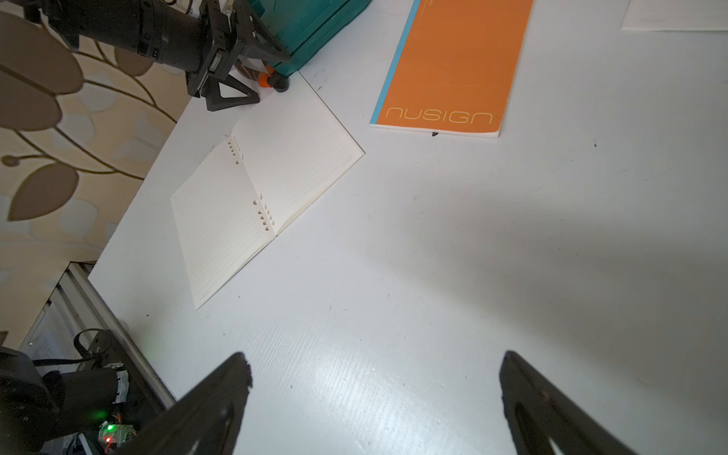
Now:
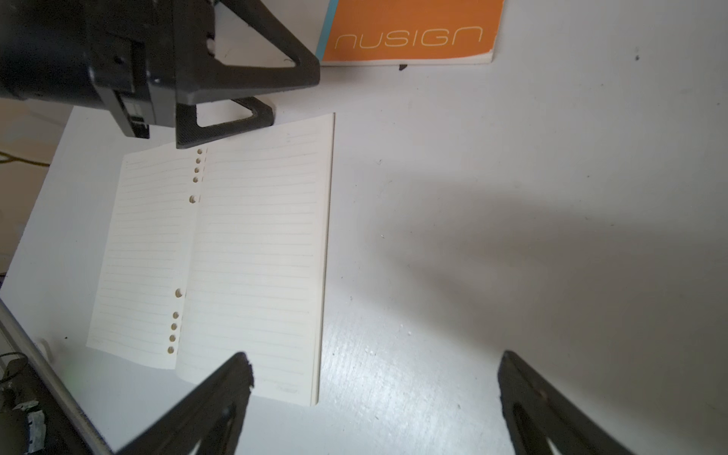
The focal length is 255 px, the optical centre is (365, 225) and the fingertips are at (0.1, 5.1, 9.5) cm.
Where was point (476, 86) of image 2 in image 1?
[487, 153]
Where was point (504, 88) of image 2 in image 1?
[506, 156]
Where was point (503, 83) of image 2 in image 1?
[505, 153]
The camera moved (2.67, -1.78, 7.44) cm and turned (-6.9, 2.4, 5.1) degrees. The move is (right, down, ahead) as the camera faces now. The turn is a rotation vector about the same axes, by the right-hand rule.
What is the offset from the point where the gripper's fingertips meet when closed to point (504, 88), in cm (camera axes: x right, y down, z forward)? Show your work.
Same point in image 1: (506, 156)
Lens distortion: small
With the camera's turn undone = (506, 156) rotated by (6.9, -2.4, -5.1) degrees = (490, 111)
Shift in y = 111 − 88 = 23 px
Pixels from centre = 111 − 225 = -114 px
Depth = (focal length × move down − pixels from centre × move ahead) ÷ shift = (255 × (-1.78) − (-114) × 7.44) ÷ 23 = (-453.9 − (-848.16)) ÷ 23 = 394.26 ÷ 23 = 17.1 cm
Right of the camera ≈ 9.3 cm
Down from the camera ≈ -8.6 cm
Offset = (right, down, depth) − fingertips = (9.3, -8.6, 17.1) − (0.1, 5.1, 9.5) = (9.2, -13.7, 7.6) cm
Is that point where the fingertips would close? no
